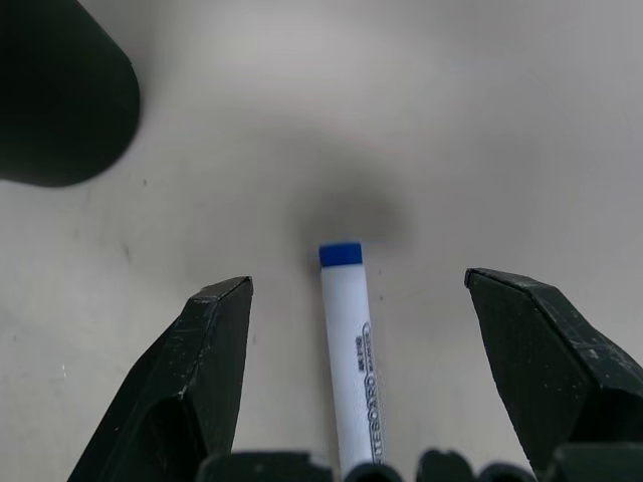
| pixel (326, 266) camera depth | 118 millimeters |
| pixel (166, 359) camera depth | 65 millimeters |
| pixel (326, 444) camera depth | 125 millimeters |
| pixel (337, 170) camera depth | 132 millimeters |
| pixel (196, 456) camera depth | 63 millimeters |
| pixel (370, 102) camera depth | 134 millimeters |
